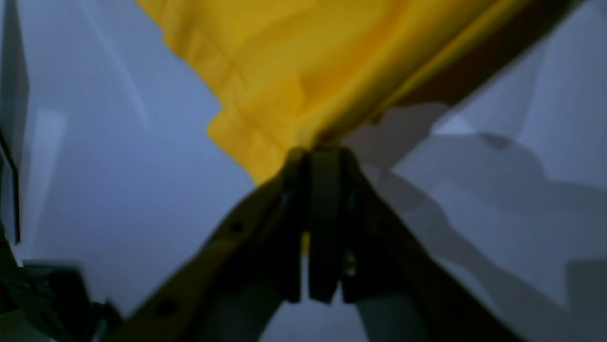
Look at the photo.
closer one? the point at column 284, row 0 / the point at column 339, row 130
point at column 339, row 130
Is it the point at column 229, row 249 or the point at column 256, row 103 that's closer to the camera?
point at column 229, row 249
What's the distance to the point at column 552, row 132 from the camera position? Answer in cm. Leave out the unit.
9.1
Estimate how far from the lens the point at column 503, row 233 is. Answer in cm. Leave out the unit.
10.5
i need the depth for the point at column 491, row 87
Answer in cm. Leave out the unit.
9.9
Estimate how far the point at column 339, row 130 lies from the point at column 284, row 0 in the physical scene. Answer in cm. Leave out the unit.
6.3
